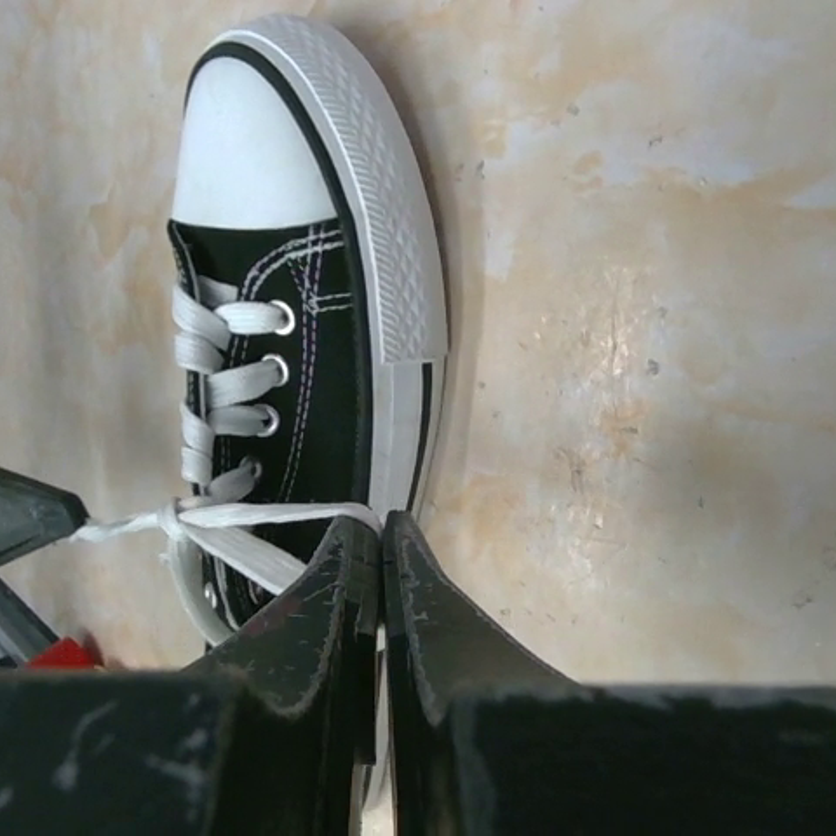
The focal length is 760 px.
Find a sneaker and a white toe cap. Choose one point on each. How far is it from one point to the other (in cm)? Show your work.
Sneaker: at (310, 303), depth ≈ 20.0 cm
White toe cap: at (249, 178), depth ≈ 20.0 cm
Difference in the image plane ≈ 3.7 cm
Depth difference = 20.0 − 20.0 = 0.0 cm
Straight-line distance = √(difference in the image plane² + depth difference²) = √(3.7² + 0.0²) = 3.7 cm
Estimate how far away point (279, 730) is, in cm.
4.3
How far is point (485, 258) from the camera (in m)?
0.192
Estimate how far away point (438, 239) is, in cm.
20.2
